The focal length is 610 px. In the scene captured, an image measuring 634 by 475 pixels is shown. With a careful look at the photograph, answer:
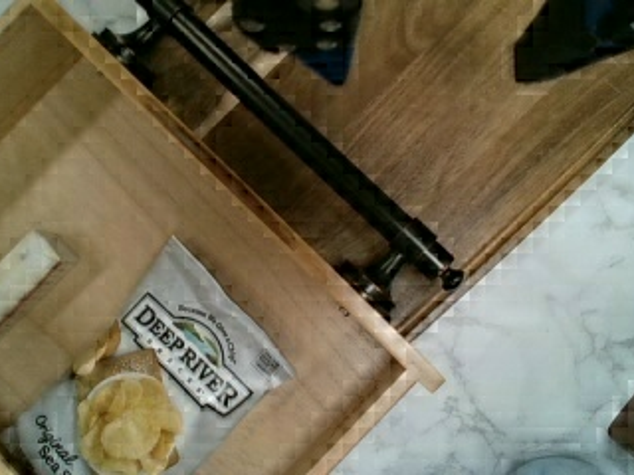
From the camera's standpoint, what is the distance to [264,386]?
0.415m

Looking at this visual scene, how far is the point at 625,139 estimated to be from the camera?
1.458ft

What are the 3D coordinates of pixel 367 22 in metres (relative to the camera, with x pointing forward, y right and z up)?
(0.467, 0.039, 0.165)

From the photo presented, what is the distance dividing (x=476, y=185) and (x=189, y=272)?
0.717ft

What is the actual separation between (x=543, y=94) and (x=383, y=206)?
0.542 feet

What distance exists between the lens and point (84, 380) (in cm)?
41.6

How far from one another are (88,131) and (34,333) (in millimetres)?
156

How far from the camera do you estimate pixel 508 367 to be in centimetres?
44.8

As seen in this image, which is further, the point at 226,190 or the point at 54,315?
the point at 54,315

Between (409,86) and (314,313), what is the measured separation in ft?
0.607

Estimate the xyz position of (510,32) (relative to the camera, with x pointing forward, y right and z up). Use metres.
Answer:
(0.455, 0.144, 0.153)

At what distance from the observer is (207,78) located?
0.472 metres

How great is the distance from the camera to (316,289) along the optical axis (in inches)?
17.38

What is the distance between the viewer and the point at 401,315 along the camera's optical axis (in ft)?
1.469

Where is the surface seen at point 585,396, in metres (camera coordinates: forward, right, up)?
(0.442, 0.192, -0.114)

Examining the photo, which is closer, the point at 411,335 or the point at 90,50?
the point at 90,50

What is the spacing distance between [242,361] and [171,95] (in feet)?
0.696

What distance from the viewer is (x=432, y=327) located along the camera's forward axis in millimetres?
454

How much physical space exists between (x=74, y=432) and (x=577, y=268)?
0.370m

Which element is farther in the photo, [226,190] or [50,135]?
[50,135]

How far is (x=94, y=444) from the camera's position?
405 mm
